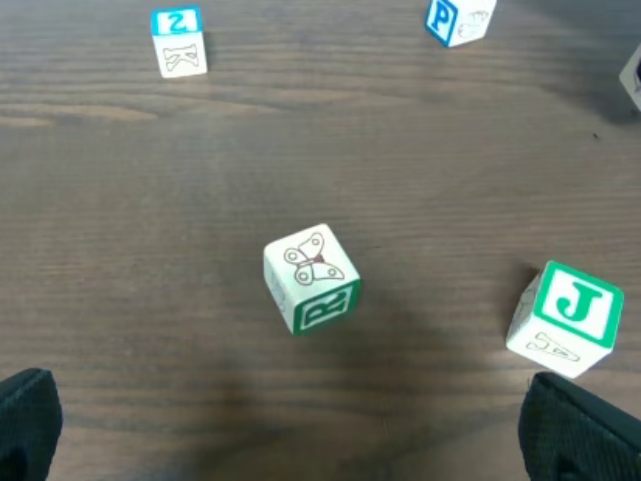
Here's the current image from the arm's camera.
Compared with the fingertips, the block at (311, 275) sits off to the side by 1.1 cm to the right.
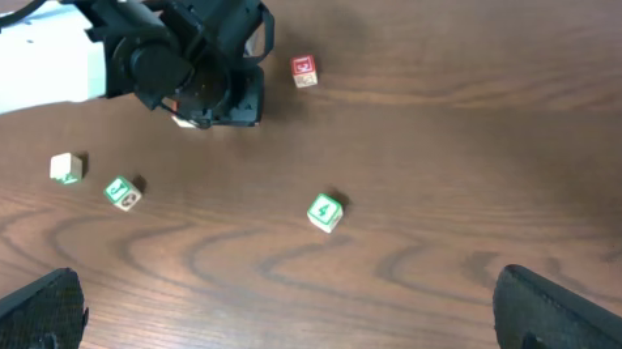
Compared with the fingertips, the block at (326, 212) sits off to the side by 4.7 cm to the right.
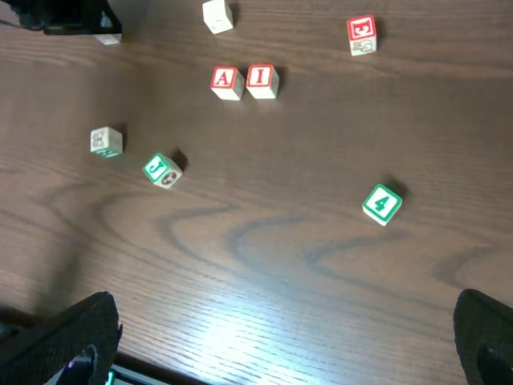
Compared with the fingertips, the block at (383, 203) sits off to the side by 10.0 cm to the right.
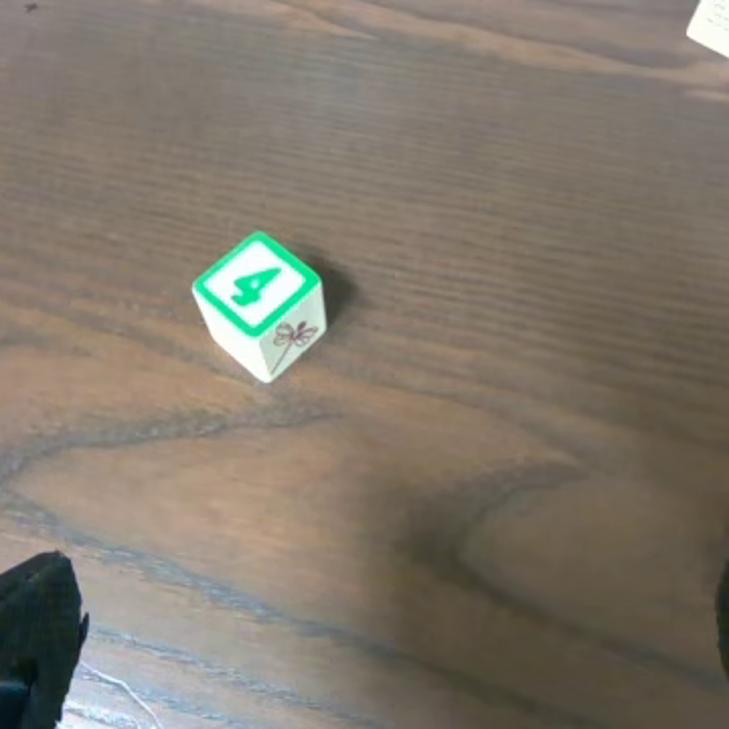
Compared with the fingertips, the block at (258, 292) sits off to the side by 4.0 cm to the left.
